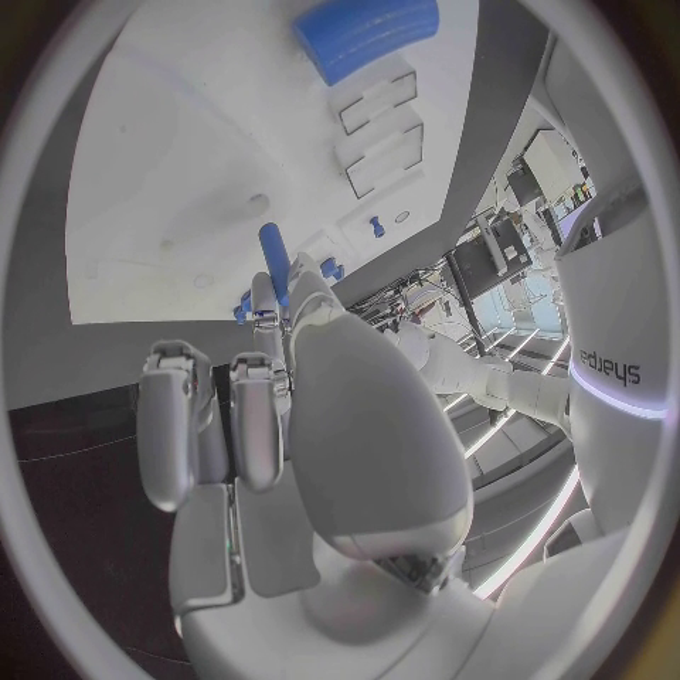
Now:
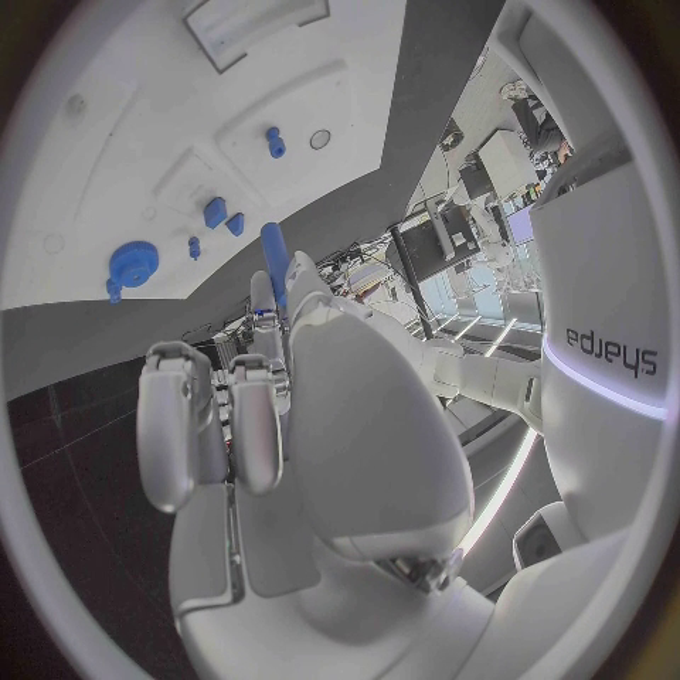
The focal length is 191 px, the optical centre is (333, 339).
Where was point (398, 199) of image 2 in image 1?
[452, 230]
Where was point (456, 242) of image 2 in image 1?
[509, 256]
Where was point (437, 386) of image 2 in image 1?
[488, 399]
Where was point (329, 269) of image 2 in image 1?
[391, 293]
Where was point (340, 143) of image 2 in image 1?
[414, 215]
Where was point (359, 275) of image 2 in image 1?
[416, 296]
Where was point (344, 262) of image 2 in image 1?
[405, 286]
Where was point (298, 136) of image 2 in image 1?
[389, 219]
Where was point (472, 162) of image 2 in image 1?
[519, 166]
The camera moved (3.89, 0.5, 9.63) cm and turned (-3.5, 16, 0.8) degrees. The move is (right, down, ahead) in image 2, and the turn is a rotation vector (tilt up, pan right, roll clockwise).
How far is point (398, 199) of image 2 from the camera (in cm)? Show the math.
Same point in image 1: (452, 230)
Lens distortion: too large to triangulate
Estimated depth: about 37.8 cm
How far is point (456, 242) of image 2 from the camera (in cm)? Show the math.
Same point in image 1: (509, 256)
Lens distortion: too large to triangulate
Estimated depth: about 106.7 cm
